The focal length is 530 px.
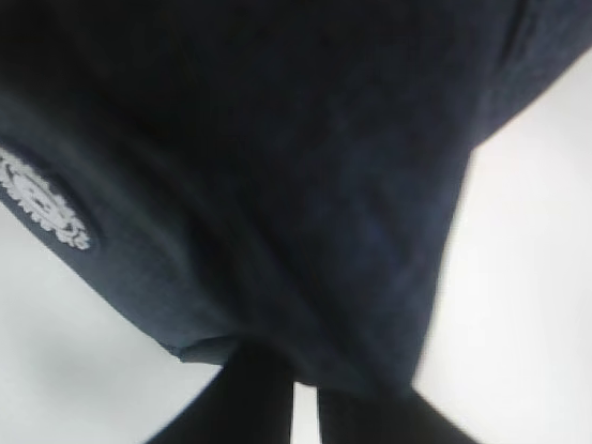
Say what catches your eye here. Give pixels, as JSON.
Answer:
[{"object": "small round white emblem", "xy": [39, 195]}]

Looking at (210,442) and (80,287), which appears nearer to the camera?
(210,442)

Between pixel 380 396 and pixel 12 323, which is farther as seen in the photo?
pixel 12 323

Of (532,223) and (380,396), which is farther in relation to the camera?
(532,223)

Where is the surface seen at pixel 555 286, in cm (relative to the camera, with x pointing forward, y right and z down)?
(24.9, 12.0, 3.0)

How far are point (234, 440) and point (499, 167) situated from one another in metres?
0.210

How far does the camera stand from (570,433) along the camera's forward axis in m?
0.247

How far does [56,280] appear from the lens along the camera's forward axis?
190 mm

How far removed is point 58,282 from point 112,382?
0.133ft

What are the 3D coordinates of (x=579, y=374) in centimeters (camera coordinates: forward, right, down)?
(25.0, 13.1, 7.0)

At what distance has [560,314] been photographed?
0.816ft

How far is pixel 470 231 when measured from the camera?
23.8 centimetres

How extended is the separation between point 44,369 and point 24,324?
1.7 centimetres

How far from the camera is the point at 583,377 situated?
0.822 ft

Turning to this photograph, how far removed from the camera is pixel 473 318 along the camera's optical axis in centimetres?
23.6

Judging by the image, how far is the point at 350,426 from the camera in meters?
0.072

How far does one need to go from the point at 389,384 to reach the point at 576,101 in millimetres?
226

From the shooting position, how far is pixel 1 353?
18.5cm
